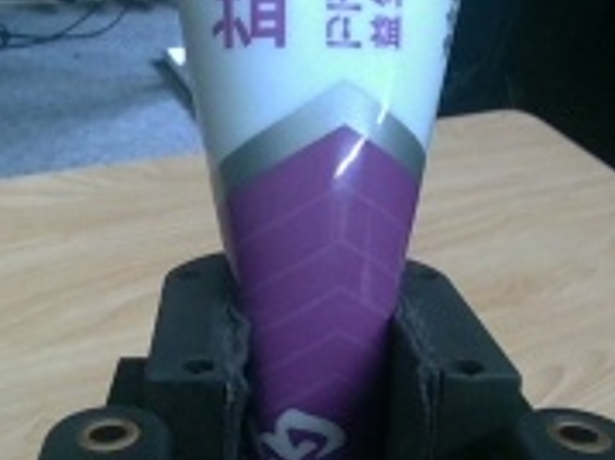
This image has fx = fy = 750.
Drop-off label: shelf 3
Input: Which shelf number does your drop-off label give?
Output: Shelf 3
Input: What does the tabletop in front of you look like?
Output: It is a light, wood-grained surface with a rounded corner.
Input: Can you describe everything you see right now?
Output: A shiny white and purple tube with a silver chevron band is between the dark jaws of my gripper. Behind it is a light wood-grained table, with a greyish-blue floor and some dark cables at the upper left. The upper right of the view is very dark.
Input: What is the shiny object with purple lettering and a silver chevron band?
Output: It looks like a tube of toothpaste.
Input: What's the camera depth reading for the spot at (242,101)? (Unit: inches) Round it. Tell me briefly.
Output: About 3 inches from the camera.
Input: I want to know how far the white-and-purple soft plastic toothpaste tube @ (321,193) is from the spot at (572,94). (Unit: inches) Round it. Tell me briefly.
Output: ~63 inches
